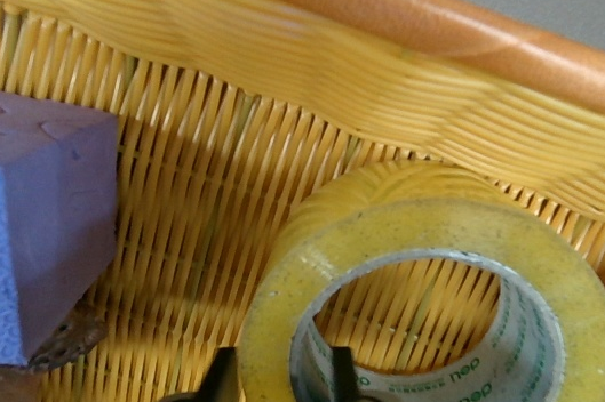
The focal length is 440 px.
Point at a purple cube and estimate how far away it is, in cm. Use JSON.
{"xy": [15, 218], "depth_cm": 10.7}
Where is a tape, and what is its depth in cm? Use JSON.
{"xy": [426, 218], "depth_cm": 10.9}
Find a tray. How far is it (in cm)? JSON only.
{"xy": [403, 14], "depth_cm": 7.6}
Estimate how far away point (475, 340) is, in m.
0.17
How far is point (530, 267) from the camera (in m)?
0.11
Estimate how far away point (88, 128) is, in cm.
13.5
